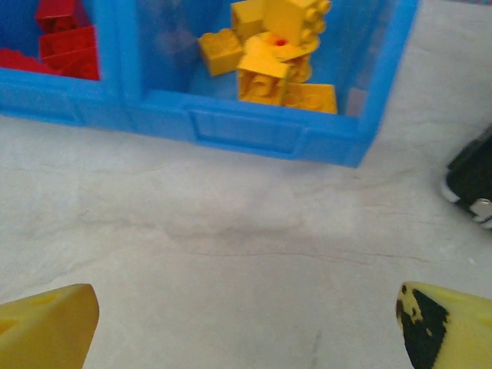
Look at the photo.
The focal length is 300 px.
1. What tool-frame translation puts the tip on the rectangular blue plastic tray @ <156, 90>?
5.5 centimetres to the left, 4.3 centimetres up and 12.5 centimetres forward
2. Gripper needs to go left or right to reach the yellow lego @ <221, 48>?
Left
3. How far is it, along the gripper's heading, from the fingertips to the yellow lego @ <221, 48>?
21.9 centimetres
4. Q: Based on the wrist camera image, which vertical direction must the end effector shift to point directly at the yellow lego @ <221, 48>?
Up
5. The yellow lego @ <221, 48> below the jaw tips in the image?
No
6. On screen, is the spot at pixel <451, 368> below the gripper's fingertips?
Yes
